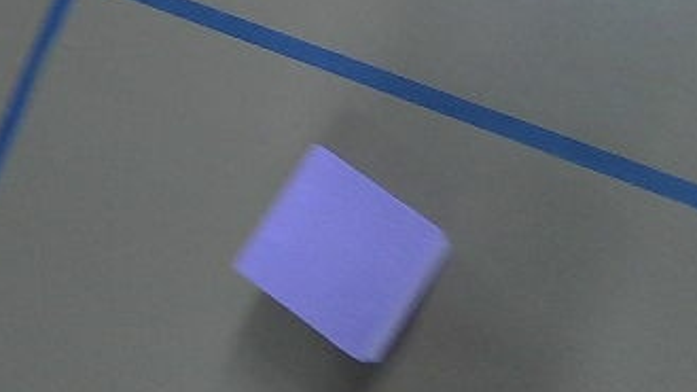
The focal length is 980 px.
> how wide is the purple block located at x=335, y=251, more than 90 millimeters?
no
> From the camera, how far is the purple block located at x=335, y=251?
Its depth is about 389 millimeters.
